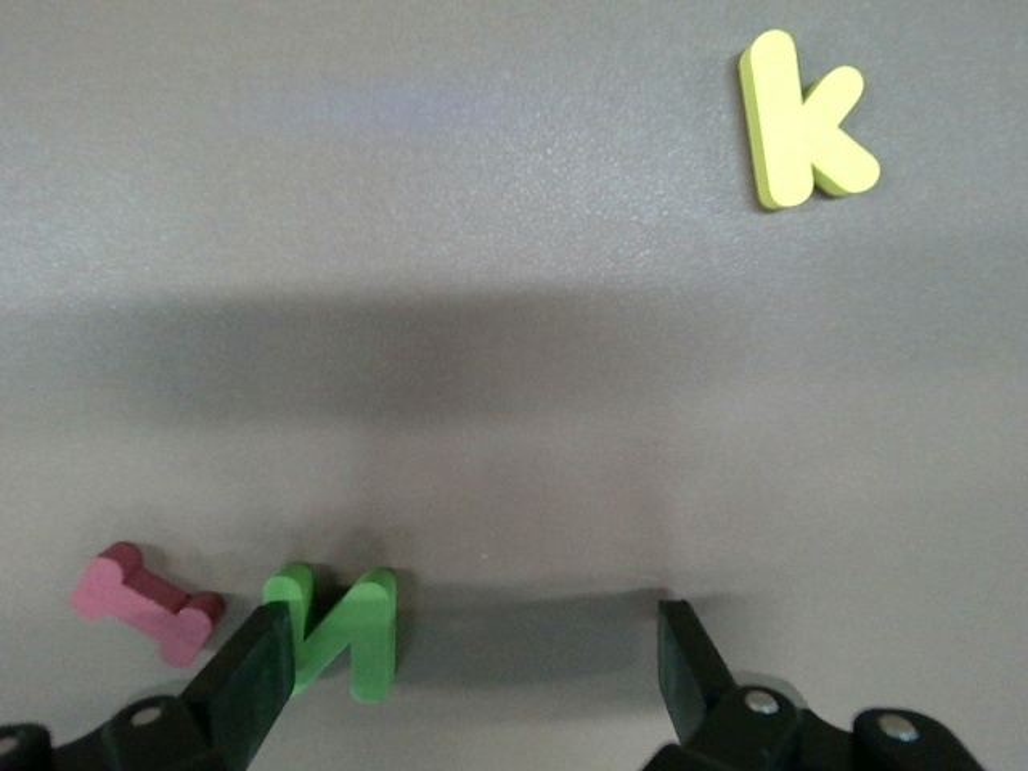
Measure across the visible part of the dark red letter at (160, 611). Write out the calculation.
Actual size ≈ 3.2 cm
Endpoints: (85, 567), (207, 639)
Size in the image = √((207 - 85)² + (639 - 567)²) = 142 px
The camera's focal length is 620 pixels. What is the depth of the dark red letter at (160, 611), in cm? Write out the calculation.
Depth = focal length × actual size / size in the image = 620 × 3.2 / 142 = 14.0 cm
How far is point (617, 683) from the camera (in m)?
0.153
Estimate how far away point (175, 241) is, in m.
0.135
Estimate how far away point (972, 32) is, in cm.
12.5
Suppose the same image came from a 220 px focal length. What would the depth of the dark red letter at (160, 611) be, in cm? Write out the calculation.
Depth = focal length × actual size / size in the image = 220 × 3.2 / 142 = 5.0 cm
